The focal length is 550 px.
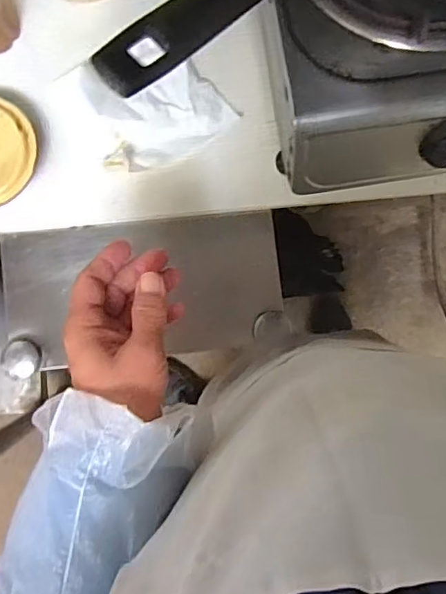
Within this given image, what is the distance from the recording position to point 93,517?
331 mm

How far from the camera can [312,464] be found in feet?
0.839

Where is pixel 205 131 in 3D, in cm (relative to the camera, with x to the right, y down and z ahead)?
(-1.7, -17.4, 55.7)

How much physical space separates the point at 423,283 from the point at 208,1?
1.262 m

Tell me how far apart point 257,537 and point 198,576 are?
27 millimetres

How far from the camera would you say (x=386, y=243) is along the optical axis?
1.421 metres

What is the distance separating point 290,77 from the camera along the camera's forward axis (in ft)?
1.486

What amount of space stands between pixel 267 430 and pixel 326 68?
0.315 meters

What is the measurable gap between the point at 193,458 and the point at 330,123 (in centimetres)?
29.9

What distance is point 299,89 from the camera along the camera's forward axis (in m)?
0.456

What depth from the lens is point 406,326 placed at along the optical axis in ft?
4.696

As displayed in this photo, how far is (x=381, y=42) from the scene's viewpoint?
455 millimetres

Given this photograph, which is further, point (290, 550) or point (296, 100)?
point (296, 100)

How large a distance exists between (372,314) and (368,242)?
18.6 centimetres

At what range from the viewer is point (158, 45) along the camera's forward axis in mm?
274

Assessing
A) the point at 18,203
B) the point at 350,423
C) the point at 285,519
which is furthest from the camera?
the point at 18,203

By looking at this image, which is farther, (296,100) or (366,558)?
(296,100)

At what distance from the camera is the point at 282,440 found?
28.7 cm

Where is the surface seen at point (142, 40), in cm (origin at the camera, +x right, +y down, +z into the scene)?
(-4.2, -13.4, 27.4)

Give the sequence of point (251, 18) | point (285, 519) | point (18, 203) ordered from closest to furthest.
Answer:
point (285, 519)
point (251, 18)
point (18, 203)

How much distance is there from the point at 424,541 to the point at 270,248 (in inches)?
16.01

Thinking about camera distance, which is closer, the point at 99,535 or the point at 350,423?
the point at 350,423

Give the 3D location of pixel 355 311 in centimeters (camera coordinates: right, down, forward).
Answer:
(33.8, 3.0, 141.1)
